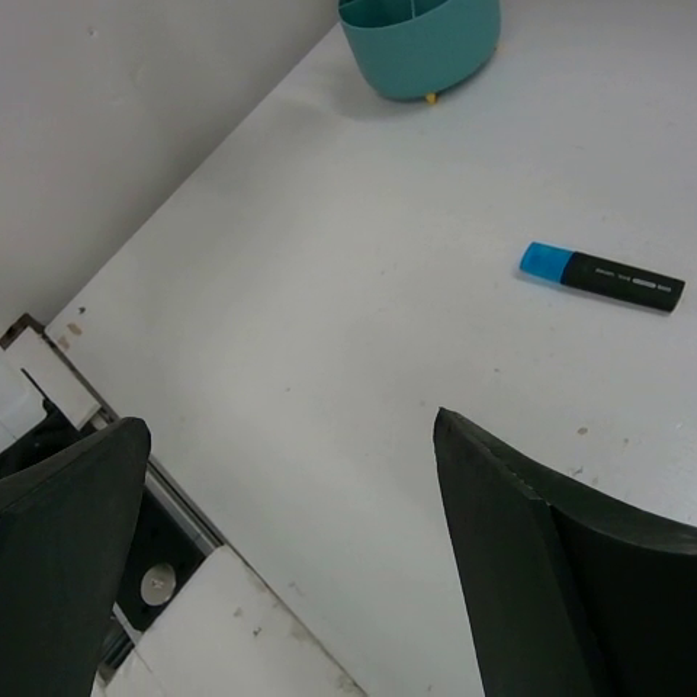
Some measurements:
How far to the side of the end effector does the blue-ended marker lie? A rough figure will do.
19 centimetres to the right
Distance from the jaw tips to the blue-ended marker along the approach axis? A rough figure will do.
About 22 centimetres
